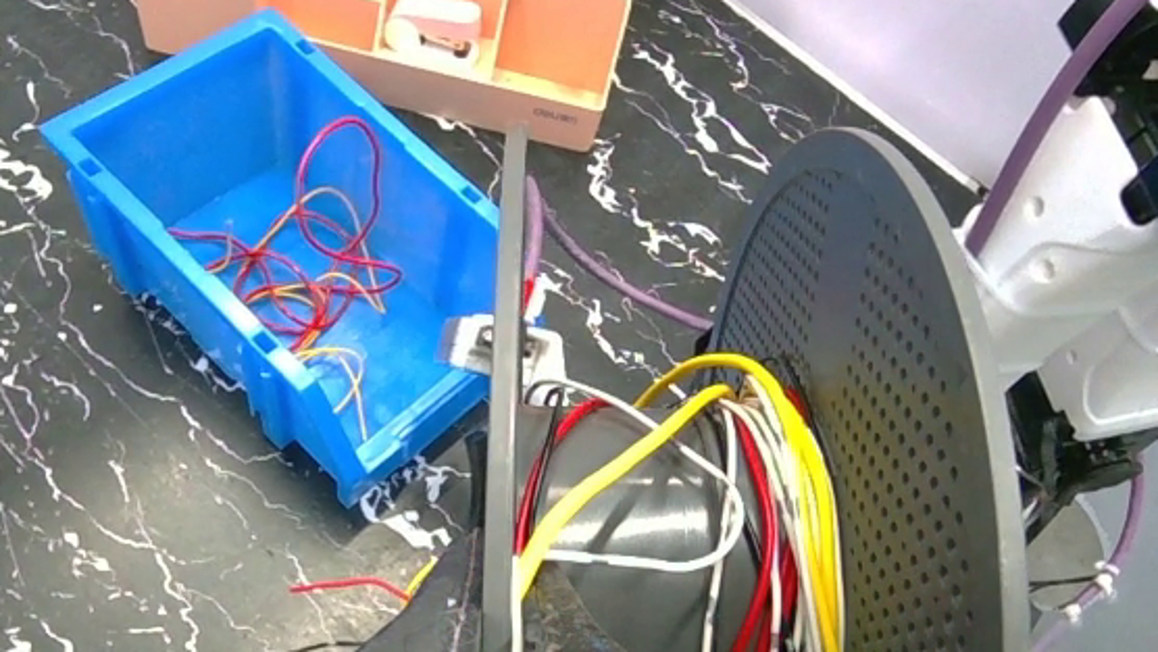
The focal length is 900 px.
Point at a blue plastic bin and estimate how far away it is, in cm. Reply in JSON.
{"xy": [180, 148], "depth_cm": 52.8}
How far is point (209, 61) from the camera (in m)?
0.499
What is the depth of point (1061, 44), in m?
0.652
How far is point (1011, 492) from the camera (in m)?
0.112
